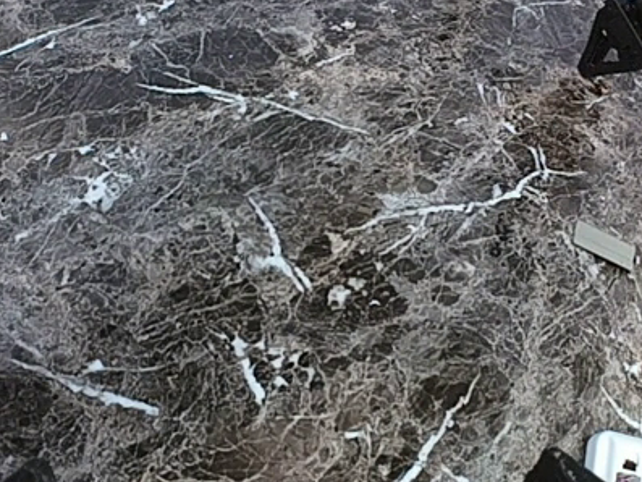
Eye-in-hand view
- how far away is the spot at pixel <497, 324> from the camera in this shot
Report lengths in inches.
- Maybe 13.5 in.
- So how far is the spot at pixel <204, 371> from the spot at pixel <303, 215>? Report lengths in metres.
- roughly 0.118 m
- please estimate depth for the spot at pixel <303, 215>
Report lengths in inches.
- Approximately 13.8 in.
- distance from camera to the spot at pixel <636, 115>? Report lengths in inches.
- Depth: 19.8 in.
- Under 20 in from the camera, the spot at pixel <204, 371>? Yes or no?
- yes
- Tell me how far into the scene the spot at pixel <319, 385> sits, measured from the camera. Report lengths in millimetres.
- Roughly 298 mm.
